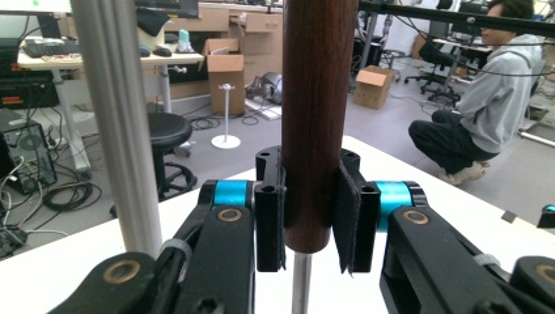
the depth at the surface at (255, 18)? 2.6 m
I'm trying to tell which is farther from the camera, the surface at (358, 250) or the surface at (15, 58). the surface at (15, 58)
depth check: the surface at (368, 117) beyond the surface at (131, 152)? yes
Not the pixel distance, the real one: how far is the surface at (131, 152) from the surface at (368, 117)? 3.0 m
